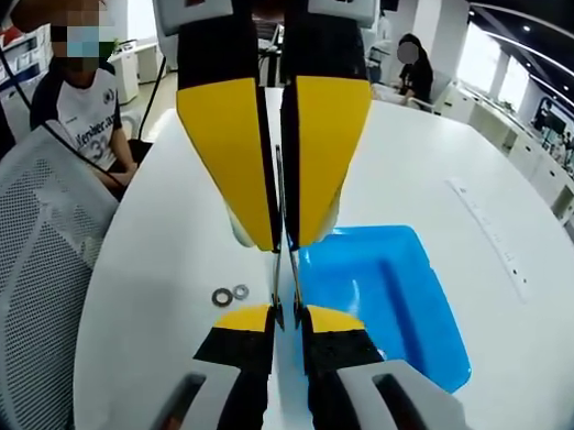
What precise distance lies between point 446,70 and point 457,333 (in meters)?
4.652

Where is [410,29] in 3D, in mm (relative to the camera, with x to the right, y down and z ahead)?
(2282, -3386, 2773)

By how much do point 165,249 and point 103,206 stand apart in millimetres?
120

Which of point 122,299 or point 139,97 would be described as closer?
point 122,299

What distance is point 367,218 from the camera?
29.1 centimetres

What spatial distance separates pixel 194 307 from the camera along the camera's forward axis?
0.188 meters

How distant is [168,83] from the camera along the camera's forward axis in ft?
9.951

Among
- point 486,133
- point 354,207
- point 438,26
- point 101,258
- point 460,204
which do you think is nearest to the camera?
point 101,258

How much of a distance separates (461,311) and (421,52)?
2151 millimetres

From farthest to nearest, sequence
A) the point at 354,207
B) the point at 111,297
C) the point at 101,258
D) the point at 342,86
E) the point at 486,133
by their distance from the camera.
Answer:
the point at 486,133 > the point at 354,207 > the point at 101,258 > the point at 111,297 > the point at 342,86

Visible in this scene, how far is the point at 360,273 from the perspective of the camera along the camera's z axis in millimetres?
229

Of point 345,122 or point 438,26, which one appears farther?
point 438,26

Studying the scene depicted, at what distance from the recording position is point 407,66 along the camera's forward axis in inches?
62.71

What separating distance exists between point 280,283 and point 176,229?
0.437ft

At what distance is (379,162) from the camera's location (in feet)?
1.288

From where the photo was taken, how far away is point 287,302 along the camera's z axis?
20.3 centimetres

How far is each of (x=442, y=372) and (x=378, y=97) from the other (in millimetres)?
2111

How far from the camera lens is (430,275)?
0.176 meters

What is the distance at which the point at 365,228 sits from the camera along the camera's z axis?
204 mm

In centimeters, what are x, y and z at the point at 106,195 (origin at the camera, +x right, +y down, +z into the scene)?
(-24.2, -2.2, 24.0)

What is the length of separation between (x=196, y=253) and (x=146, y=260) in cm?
5.7

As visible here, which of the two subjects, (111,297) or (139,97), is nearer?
(111,297)

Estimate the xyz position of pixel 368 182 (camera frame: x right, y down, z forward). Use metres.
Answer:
(0.129, -0.051, 0.347)
